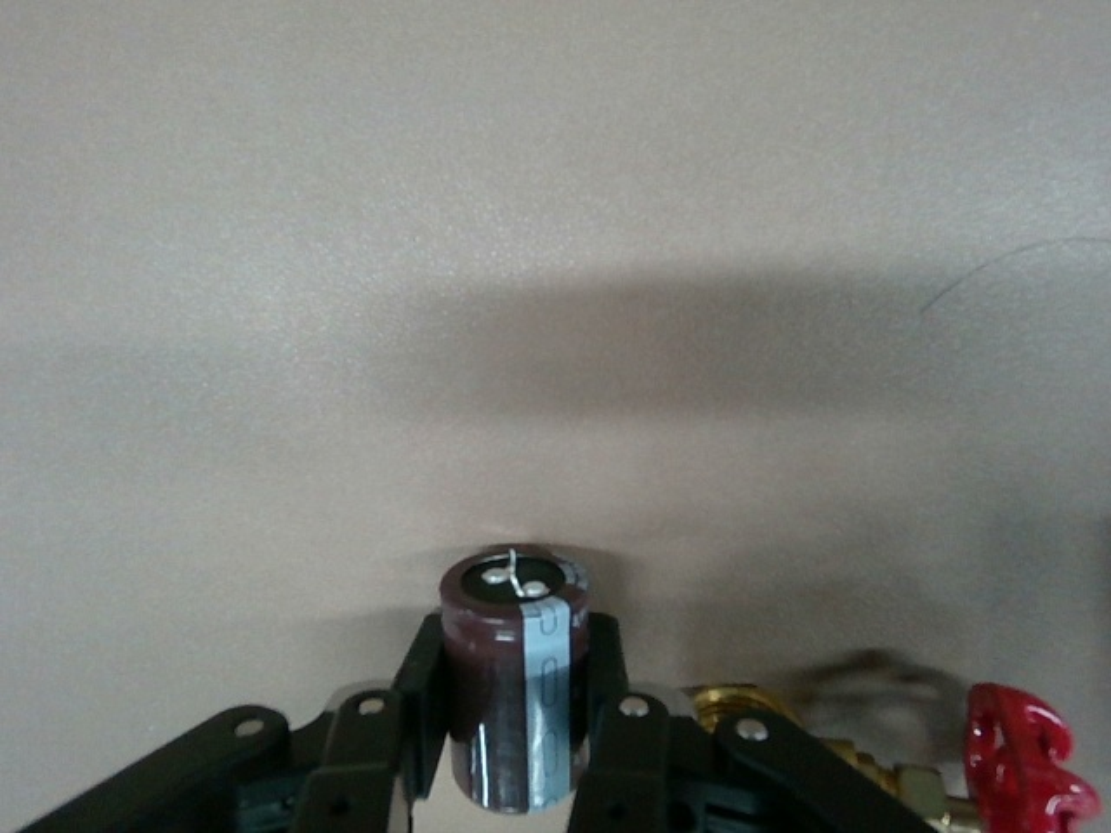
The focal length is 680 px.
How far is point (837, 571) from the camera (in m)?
0.151
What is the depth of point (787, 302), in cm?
14.3
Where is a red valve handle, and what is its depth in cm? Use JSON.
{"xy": [1016, 738], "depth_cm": 12.0}
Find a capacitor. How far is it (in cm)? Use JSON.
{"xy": [511, 599], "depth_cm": 13.4}
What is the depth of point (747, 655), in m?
0.156
